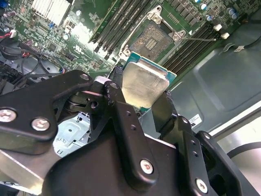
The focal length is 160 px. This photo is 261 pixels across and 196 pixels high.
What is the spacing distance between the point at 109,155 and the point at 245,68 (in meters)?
0.23

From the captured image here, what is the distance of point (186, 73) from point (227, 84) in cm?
9.5

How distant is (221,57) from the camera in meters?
0.26

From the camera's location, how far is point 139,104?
16.0cm

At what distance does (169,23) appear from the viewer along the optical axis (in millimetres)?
257

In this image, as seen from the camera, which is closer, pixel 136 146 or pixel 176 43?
pixel 136 146

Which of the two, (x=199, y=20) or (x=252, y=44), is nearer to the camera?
(x=252, y=44)

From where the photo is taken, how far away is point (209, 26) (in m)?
0.25

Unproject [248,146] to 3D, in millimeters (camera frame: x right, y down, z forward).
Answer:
(231, 95, 311)

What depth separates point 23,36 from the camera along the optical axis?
0.899 ft

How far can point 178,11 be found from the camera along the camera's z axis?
24.6cm

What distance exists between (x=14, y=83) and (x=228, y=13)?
1.131 ft

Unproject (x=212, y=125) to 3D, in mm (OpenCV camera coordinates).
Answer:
(103, 34, 198)

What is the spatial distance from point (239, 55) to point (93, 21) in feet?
0.75

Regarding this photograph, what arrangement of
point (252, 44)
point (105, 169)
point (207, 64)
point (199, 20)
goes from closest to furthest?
1. point (105, 169)
2. point (252, 44)
3. point (199, 20)
4. point (207, 64)

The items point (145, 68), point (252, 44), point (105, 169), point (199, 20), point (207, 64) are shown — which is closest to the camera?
point (105, 169)

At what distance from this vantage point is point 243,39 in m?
0.24

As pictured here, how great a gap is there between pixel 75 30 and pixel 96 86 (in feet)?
0.65

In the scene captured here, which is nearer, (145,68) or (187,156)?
(187,156)

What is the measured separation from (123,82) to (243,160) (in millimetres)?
303

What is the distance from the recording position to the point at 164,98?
14.5cm

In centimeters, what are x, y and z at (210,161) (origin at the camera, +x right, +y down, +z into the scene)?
(5.0, 4.0, 9.9)

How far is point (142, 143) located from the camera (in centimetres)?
7.2
